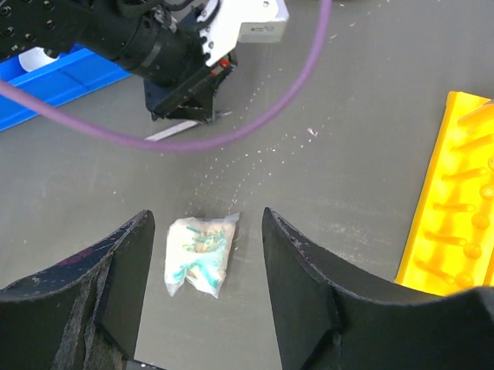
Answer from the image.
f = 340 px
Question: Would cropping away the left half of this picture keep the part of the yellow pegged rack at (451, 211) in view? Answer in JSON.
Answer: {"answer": "yes"}

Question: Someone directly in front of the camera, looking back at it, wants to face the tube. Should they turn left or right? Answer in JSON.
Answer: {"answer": "right"}

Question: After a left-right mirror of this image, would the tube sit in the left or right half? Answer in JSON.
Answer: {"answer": "right"}

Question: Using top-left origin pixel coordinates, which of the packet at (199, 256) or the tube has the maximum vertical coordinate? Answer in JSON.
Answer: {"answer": "the packet"}

